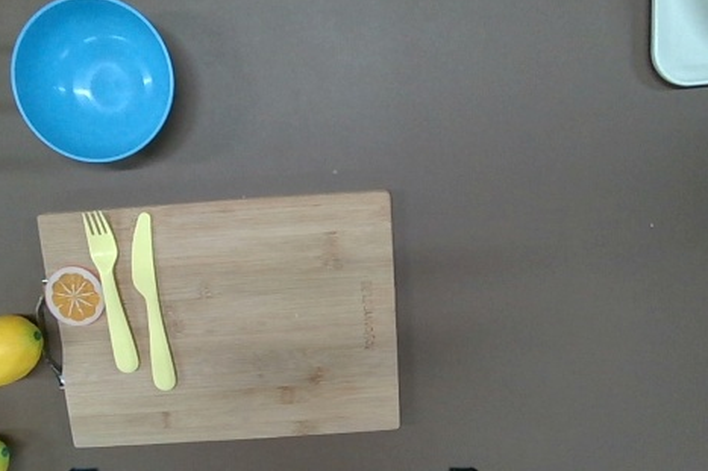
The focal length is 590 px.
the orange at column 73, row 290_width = 54 millimetres
